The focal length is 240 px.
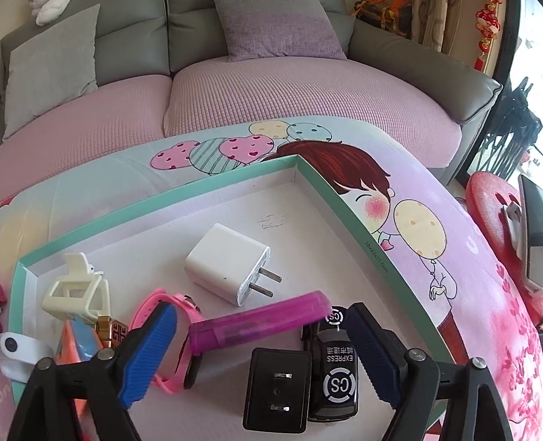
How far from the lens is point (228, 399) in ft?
0.374

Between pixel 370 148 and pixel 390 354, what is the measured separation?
0.886ft

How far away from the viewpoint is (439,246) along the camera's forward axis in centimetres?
18.5

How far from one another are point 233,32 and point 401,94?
0.505 metres

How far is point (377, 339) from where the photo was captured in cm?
7.8

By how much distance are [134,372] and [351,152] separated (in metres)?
0.286

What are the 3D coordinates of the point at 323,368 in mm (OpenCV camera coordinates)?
(28, 75, 106)

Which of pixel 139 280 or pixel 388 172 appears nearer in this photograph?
pixel 139 280

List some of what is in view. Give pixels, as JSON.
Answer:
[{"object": "bright window", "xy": [540, 89]}]

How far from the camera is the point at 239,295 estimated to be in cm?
13.8

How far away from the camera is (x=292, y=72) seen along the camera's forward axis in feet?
1.627

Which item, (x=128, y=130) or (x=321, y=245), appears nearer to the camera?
(x=321, y=245)

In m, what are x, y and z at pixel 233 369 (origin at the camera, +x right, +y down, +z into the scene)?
(-0.022, 0.090, 0.127)

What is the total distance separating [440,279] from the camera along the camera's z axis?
0.538 ft

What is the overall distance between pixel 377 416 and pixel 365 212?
0.167 meters

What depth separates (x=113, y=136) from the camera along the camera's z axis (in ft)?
1.114

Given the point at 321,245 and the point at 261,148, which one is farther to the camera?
the point at 261,148

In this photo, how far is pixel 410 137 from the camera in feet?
1.576
